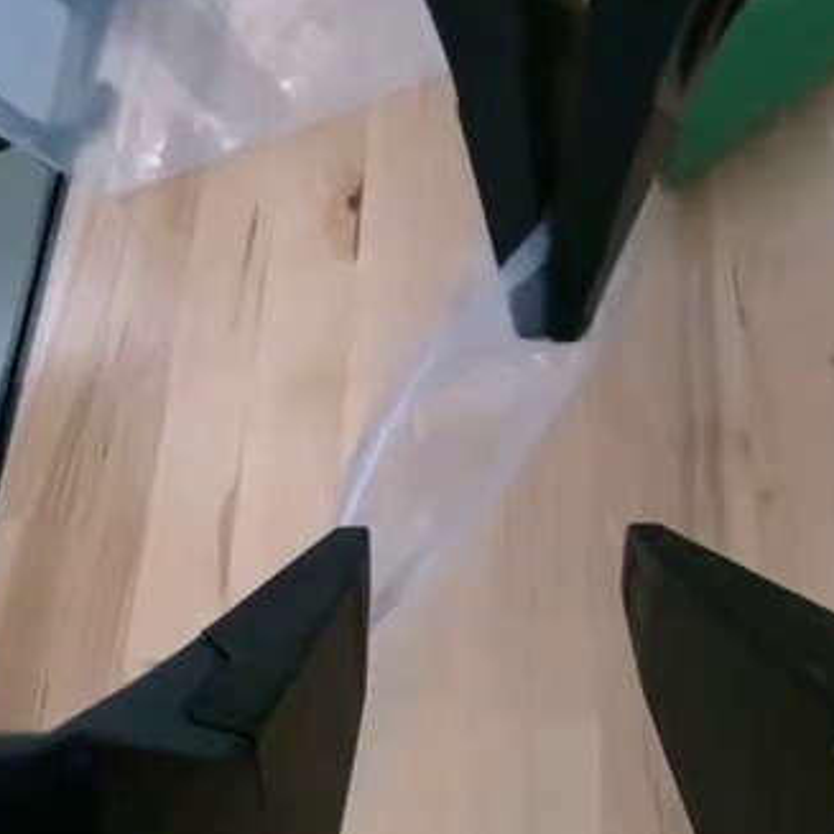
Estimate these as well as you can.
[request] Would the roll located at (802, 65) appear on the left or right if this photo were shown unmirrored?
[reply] Right
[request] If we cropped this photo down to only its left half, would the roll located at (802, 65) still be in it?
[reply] No
